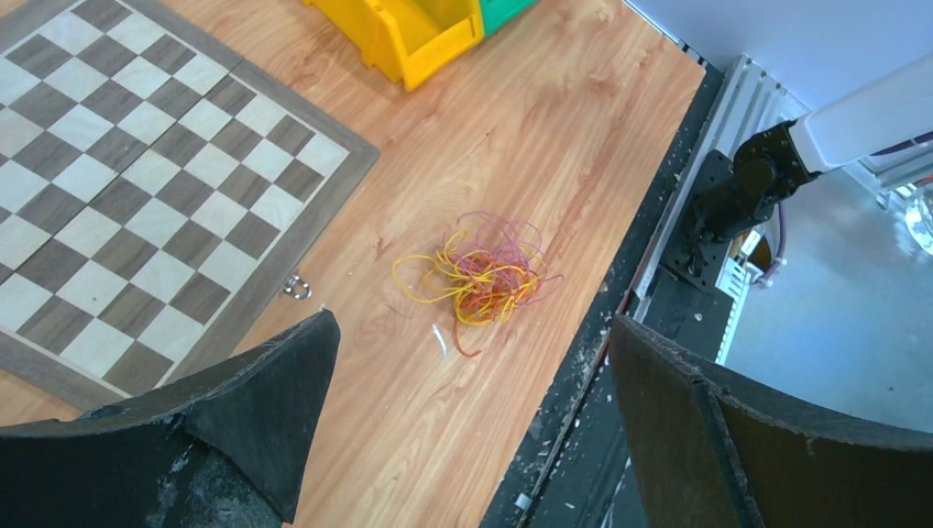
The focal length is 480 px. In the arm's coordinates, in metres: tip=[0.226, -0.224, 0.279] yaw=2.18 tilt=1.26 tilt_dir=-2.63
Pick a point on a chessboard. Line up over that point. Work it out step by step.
Chessboard: pixel (132, 187)
Where the gripper would land: (375, 397)
Error right in the image: about -0.198 m
Error up in the image: about 0.142 m
Image right, in the arm's axes = (cos(yaw), sin(yaw)) = (cos(2.18), sin(2.18)) = (-0.572, 0.820)
Image up, in the arm's axes = (-sin(yaw), cos(yaw)) = (-0.820, -0.572)
Move = error right * image right + error up * image up = -0.198 * (-0.572, 0.820) + 0.142 * (-0.820, -0.572) = (-0.003, -0.244) m
New position = tip + move = (0.226, -0.224) + (-0.003, -0.244) = (0.223, -0.468) m
Distance to move = sqrt((-0.003)^2 + (-0.244)^2) = 0.244 m
Lined up already (within 0.02 m)? 0.244 >= 0.02, so no
